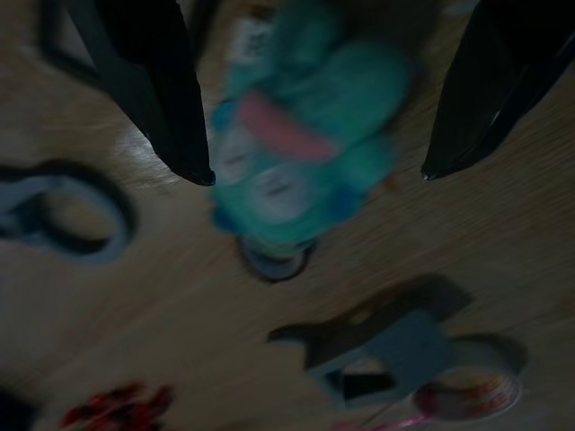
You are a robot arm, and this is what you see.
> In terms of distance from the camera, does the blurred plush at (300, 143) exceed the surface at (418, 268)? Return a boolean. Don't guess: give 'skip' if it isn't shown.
false
